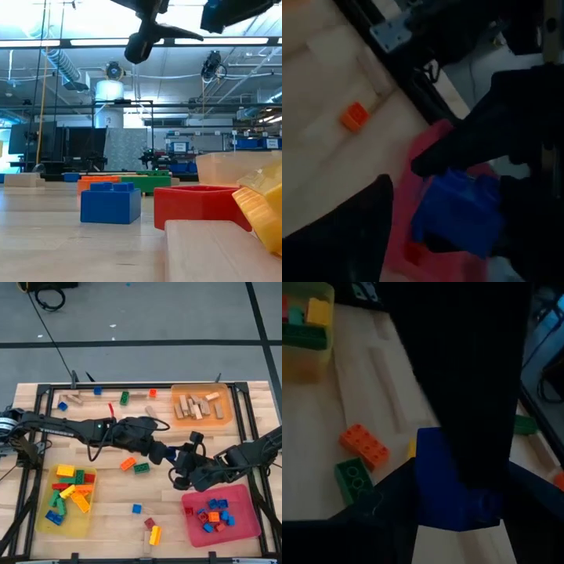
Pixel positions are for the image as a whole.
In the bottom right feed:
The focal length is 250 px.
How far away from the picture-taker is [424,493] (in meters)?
0.085

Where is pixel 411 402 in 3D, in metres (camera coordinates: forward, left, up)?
(0.447, 0.019, 0.036)

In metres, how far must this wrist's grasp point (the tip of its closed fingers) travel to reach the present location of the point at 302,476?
0.261

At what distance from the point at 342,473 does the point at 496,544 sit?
0.226 metres

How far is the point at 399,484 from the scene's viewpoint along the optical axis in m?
0.079

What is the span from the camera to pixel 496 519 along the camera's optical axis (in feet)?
0.281

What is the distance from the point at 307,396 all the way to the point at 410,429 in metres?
0.158

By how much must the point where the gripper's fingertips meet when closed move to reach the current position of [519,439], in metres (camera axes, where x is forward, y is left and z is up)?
(0.381, -0.174, -0.014)

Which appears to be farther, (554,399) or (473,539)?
(554,399)

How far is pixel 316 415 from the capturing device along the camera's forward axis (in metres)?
0.365

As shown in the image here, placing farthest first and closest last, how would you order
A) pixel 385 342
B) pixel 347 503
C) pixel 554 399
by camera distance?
pixel 554 399 → pixel 385 342 → pixel 347 503

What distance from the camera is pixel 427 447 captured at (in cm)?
8.6

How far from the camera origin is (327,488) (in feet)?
1.019

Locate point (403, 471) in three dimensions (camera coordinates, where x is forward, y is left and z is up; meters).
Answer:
(0.090, 0.007, -0.017)

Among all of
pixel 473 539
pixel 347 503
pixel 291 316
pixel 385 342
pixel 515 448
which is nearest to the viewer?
pixel 347 503

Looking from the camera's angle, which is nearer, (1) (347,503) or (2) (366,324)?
(1) (347,503)

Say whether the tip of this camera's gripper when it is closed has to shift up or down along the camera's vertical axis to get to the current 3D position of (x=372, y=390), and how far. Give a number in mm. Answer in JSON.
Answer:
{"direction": "up", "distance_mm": 73}

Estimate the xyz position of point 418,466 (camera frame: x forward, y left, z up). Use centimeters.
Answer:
(8.6, 0.1, -1.5)

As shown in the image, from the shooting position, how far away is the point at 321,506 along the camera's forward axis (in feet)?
0.971

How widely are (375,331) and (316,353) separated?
0.204m

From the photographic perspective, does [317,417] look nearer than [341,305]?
Yes

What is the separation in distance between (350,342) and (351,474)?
28.2 cm

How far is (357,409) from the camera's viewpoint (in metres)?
0.396

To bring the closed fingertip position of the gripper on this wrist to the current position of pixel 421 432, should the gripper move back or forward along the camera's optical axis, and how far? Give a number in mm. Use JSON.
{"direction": "back", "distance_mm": 21}

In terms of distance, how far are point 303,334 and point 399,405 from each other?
181mm

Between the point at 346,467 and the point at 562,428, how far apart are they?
7.071 ft

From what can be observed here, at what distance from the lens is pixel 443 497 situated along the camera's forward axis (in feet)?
0.267
